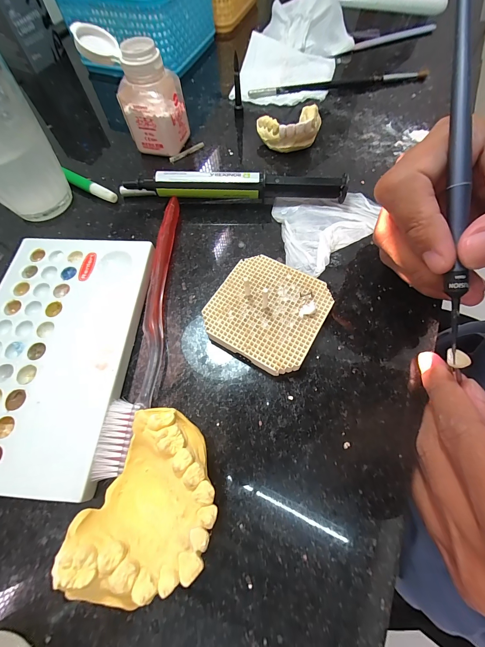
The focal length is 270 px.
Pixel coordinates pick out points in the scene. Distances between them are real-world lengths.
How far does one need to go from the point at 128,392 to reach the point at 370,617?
5.82 inches

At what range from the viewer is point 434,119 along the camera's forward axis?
10.14 inches

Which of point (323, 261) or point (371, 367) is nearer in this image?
point (371, 367)

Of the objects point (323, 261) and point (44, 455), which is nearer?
point (44, 455)

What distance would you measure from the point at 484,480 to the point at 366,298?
0.105 meters

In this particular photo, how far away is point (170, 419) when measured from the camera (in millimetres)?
121

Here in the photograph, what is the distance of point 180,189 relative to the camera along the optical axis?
0.671 feet

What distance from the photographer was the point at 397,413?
145 mm

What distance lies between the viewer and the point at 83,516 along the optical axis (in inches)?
4.14

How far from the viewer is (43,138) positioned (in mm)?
193

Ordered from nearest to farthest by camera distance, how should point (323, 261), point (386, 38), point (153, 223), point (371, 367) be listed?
point (371, 367), point (323, 261), point (153, 223), point (386, 38)

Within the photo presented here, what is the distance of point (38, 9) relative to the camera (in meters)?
0.304

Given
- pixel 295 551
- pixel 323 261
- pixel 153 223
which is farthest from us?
pixel 153 223

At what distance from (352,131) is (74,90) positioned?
0.374m

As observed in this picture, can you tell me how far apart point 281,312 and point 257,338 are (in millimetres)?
22

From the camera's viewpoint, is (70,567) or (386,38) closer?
(70,567)

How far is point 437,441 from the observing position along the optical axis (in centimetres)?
13.1

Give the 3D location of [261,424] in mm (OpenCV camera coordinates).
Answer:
(10, 54, 145)

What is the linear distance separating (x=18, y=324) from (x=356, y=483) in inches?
8.15

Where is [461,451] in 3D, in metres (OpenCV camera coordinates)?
(0.090, 0.053, 0.113)

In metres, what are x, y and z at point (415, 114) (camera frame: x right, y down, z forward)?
(0.165, -0.200, 0.262)

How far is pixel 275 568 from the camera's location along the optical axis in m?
0.119

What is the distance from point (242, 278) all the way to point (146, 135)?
164 millimetres
